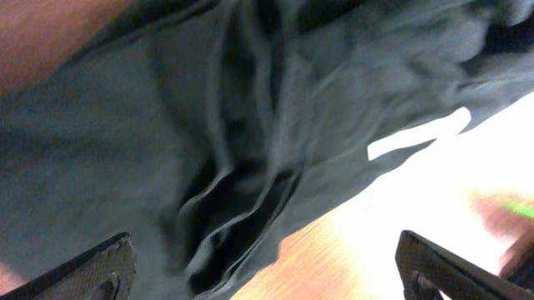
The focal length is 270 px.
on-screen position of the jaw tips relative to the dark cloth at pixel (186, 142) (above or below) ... below
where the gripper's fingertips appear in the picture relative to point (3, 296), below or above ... above
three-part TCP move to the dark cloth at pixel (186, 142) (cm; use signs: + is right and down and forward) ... -4.5, -0.9, +7.0
